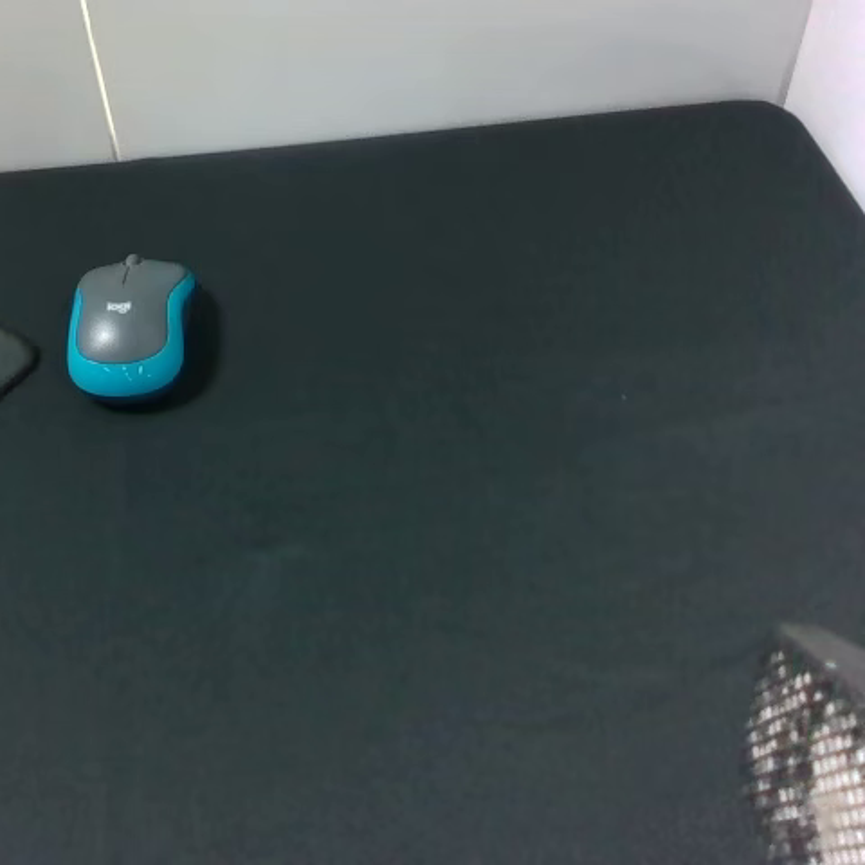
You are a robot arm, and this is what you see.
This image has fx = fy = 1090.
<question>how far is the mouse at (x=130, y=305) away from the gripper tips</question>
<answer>~399 millimeters</answer>
